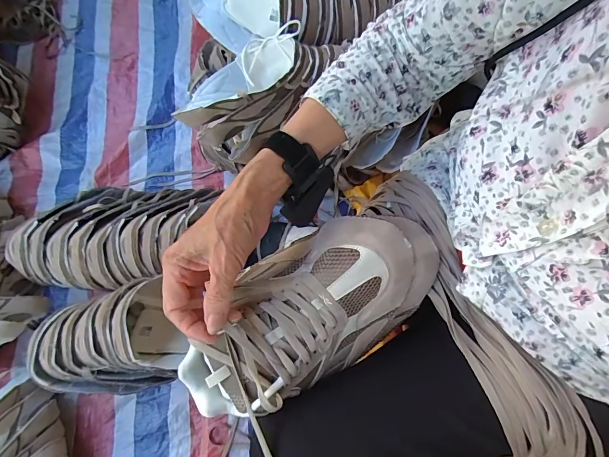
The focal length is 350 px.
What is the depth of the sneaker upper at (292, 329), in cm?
35.1
